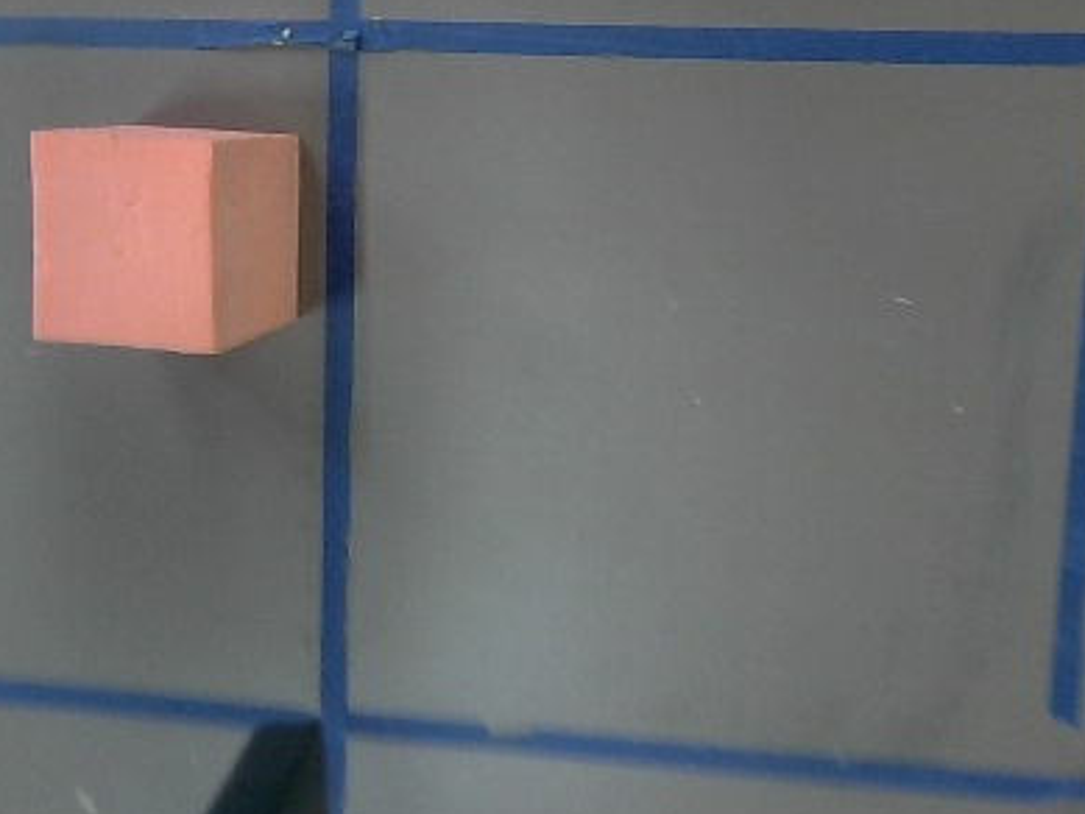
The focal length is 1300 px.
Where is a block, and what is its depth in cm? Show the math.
Location: (168, 229)
Edge pixels: (35, 237), (297, 242)
Span in the image = √((297 − 35)² + (242 − 237)²) = 262 px
Real span ≈ 7.8 cm
Depth = focal length × real span ÷ span in the image = 1300 × 7.8 ÷ 262 = 38.7 cm
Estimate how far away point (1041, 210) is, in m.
0.394
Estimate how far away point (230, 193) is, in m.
0.378
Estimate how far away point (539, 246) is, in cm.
41.8
